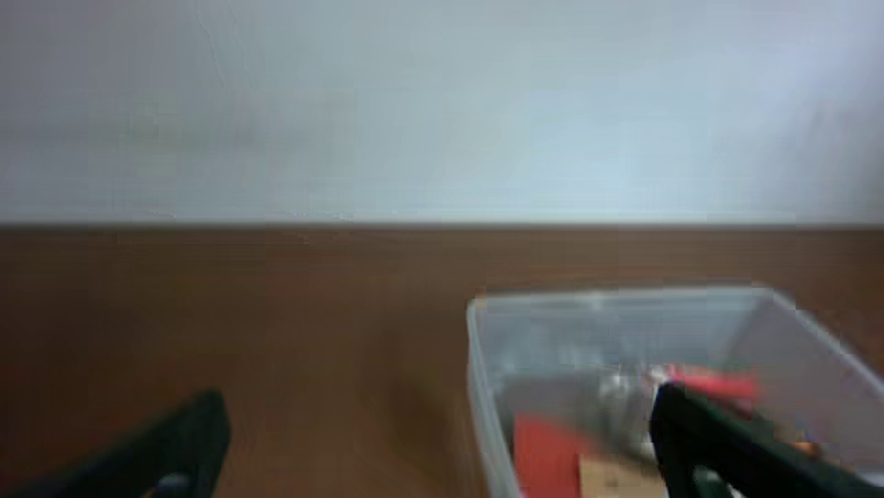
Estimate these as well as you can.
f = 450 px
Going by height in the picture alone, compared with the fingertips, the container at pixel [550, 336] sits higher.
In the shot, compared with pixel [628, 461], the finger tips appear higher.
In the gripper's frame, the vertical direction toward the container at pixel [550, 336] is down.
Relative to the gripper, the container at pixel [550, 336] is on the right.
